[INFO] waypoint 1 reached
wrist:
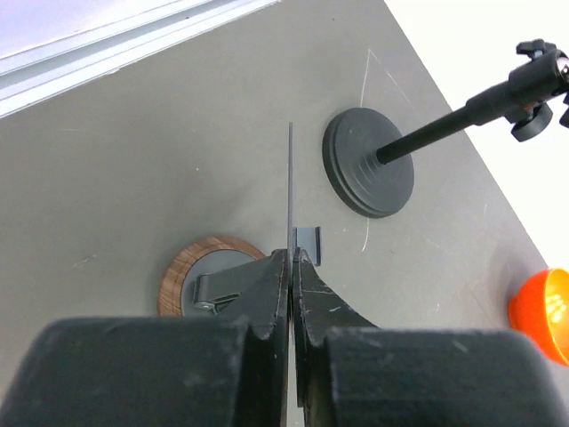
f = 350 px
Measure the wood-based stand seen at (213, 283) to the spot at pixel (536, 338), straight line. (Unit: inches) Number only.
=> 15.1
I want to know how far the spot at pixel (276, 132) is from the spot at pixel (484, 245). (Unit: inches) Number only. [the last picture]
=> 12.4
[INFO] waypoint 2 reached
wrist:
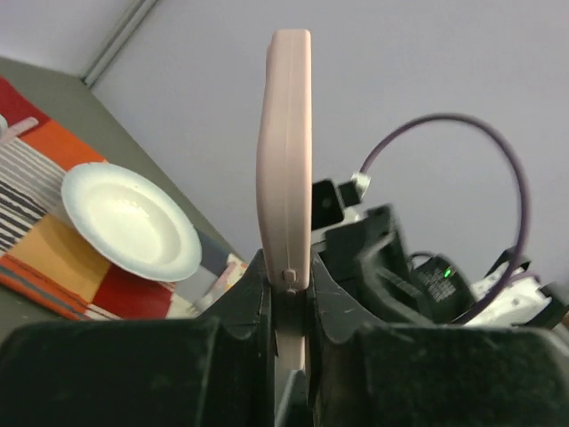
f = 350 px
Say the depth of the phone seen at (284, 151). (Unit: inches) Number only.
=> 3.0
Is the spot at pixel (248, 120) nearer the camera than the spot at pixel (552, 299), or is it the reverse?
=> spot at pixel (552, 299)
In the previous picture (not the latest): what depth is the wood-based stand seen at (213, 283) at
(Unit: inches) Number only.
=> 8.1
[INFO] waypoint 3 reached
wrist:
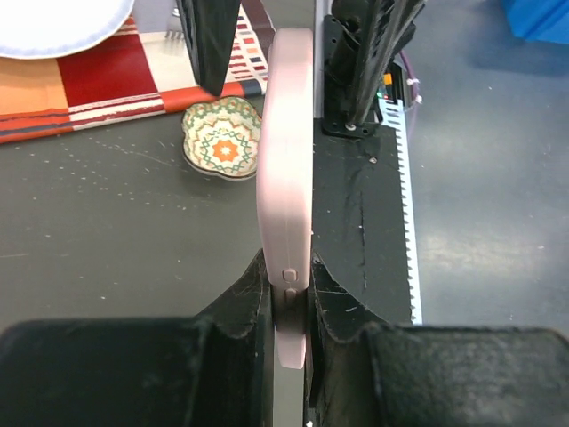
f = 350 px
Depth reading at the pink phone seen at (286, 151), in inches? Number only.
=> 2.9
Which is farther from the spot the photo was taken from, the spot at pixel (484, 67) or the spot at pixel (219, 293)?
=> spot at pixel (484, 67)
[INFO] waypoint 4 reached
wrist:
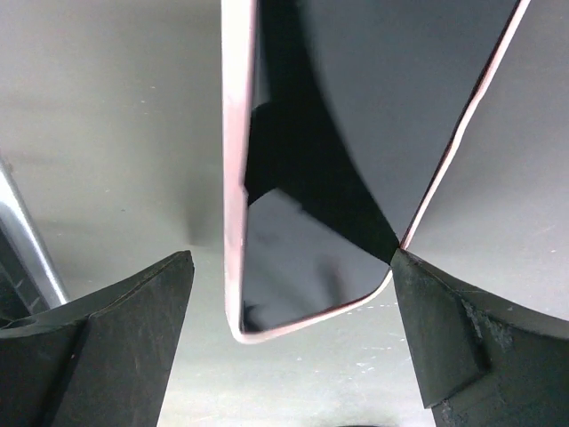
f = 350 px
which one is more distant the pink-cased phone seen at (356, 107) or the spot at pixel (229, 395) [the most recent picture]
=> spot at pixel (229, 395)
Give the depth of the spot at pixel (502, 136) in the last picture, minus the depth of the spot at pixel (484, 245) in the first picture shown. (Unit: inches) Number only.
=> -12.6
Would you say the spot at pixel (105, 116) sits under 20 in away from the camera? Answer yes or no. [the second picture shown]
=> No.
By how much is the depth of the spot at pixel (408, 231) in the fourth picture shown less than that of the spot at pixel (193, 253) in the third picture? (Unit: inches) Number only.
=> 7.7
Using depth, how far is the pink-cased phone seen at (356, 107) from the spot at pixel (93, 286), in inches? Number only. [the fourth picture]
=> 6.1
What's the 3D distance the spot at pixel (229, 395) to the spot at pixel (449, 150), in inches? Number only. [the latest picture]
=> 9.7
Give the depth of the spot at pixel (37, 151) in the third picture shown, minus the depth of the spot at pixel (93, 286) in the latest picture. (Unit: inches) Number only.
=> 6.5
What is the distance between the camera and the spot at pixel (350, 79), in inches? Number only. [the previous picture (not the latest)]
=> 17.1
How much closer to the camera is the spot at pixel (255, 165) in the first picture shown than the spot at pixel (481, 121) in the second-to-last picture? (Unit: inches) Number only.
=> 8.6
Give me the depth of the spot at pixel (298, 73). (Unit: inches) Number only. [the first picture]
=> 13.1
